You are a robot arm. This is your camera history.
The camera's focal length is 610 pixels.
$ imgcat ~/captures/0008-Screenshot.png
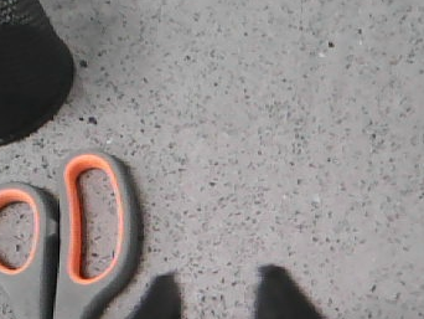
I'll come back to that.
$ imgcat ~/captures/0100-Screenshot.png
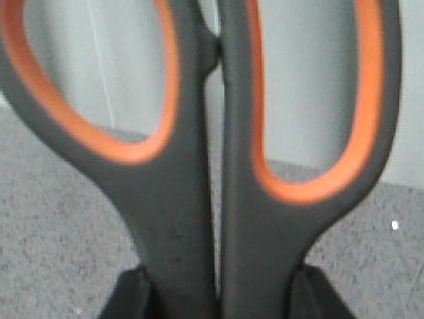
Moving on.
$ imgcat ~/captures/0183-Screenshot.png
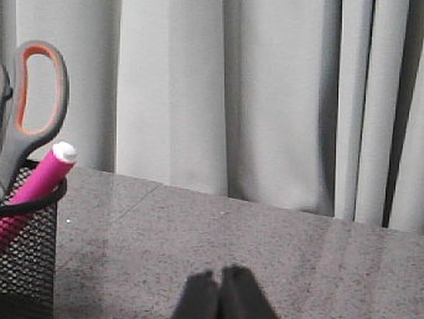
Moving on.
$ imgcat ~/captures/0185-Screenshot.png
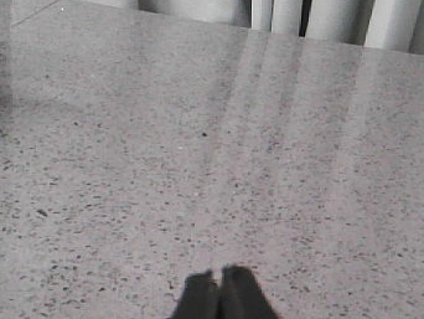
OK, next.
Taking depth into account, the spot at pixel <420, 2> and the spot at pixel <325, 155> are 30.2 centimetres apart.
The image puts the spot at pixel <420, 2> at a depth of 58.7 centimetres.
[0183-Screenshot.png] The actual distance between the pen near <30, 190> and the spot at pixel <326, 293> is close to 23.7 centimetres.
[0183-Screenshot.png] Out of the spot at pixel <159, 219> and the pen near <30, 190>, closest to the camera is the pen near <30, 190>.
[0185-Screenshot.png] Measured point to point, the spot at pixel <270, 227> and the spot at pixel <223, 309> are 19.3 centimetres apart.
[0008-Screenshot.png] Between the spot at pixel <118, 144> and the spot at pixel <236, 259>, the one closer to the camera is the spot at pixel <236, 259>.
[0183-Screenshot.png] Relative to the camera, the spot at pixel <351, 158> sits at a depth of 60.8 centimetres.
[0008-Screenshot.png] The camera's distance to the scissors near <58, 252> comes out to 27.2 centimetres.
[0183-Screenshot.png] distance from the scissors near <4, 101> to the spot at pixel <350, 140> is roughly 34.5 centimetres
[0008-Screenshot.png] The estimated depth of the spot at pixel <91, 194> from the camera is 29.1 centimetres.
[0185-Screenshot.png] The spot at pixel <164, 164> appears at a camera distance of 32.8 centimetres.
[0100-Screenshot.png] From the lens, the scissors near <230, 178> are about 10.0 centimetres away.
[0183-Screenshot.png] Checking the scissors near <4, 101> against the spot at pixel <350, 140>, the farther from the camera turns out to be the spot at pixel <350, 140>.
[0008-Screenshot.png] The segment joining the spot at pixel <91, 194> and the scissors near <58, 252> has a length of 3.3 centimetres.
